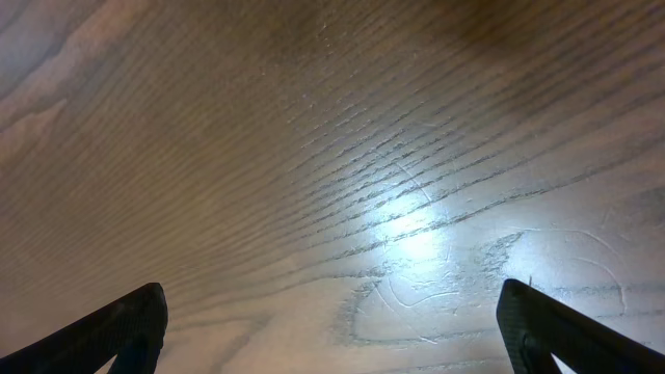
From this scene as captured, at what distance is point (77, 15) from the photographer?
6.84 inches

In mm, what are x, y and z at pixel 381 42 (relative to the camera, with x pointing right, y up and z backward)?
(22, 59, -139)

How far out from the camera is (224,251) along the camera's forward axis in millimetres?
213

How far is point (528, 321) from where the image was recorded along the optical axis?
0.081m

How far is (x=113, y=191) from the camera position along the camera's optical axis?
0.720ft

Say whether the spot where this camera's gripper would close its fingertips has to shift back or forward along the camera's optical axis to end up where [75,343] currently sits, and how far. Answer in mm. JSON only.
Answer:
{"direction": "back", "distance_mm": 32}

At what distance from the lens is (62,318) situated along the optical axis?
0.305 metres

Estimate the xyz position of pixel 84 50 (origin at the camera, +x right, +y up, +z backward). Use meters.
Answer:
(-0.133, 0.073, -0.181)

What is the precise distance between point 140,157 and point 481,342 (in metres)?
0.224

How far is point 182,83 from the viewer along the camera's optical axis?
0.568 ft

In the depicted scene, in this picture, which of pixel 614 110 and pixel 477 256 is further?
pixel 477 256

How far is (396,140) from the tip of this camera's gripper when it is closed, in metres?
0.086

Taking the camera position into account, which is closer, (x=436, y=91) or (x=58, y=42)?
(x=436, y=91)

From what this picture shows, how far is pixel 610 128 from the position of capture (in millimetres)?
129

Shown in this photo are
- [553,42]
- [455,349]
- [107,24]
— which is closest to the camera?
[553,42]

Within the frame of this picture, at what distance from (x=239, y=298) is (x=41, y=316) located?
0.233 m

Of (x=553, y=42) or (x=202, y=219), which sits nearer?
(x=553, y=42)

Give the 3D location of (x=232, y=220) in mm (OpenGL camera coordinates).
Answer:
(-58, -21, -201)

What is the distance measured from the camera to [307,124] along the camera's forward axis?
16.3 centimetres

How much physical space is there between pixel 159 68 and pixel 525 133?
0.176 metres

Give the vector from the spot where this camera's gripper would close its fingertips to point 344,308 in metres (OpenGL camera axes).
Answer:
(0.009, -0.039, -0.109)

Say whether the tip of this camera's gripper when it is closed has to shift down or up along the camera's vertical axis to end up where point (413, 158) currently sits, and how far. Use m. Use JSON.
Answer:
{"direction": "up", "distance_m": 0.047}

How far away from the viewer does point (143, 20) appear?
165 mm

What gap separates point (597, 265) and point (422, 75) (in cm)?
11.7

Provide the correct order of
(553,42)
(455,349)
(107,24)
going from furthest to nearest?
(455,349)
(107,24)
(553,42)

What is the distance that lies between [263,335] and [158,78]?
0.581ft

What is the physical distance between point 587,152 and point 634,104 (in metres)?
0.022
